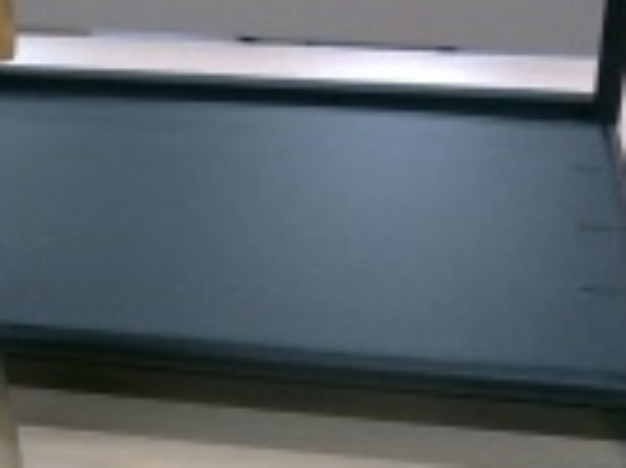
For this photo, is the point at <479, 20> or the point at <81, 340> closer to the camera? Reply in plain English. In the comparison between the point at <479, 20> and the point at <81, 340>, the closer to the camera is the point at <81, 340>.
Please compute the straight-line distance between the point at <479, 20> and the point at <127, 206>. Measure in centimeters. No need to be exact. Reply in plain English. Measured point to point, the point at <479, 20> and the point at <127, 206> are 143 centimeters apart.
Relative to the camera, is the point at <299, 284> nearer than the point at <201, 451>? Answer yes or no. no
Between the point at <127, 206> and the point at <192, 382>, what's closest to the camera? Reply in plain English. Of the point at <127, 206> and the point at <192, 382>, the camera is closer to the point at <192, 382>.
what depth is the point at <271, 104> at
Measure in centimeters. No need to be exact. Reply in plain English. Along the camera's viewing axis, the point at <271, 104> is 32 centimeters out.
